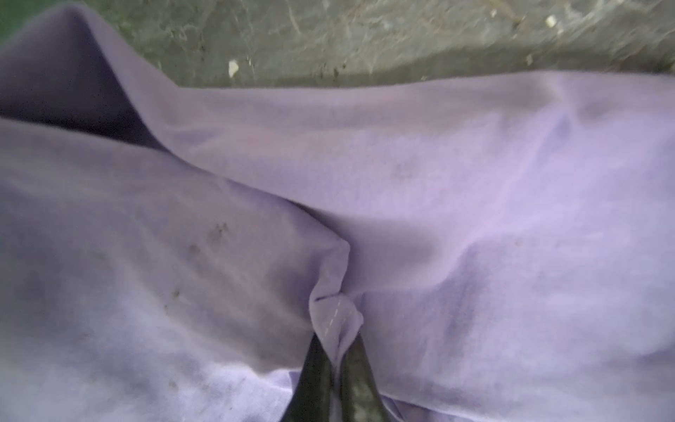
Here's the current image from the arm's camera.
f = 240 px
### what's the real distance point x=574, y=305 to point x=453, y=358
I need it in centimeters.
4.4

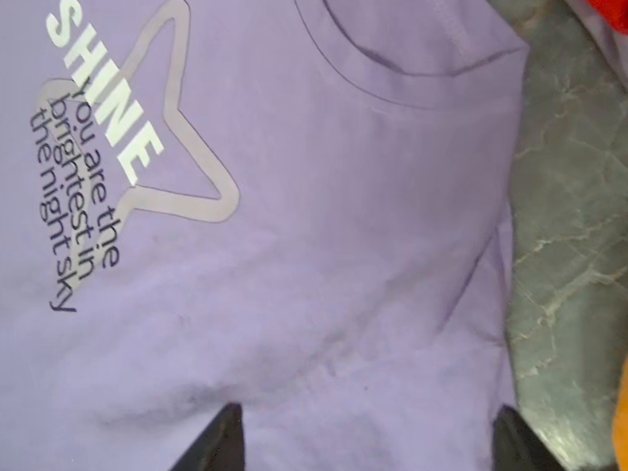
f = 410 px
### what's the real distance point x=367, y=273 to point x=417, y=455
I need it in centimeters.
8.0

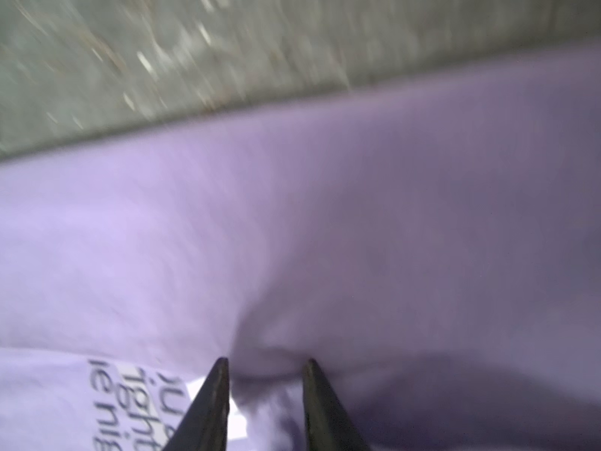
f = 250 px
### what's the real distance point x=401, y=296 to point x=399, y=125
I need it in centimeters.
5.2

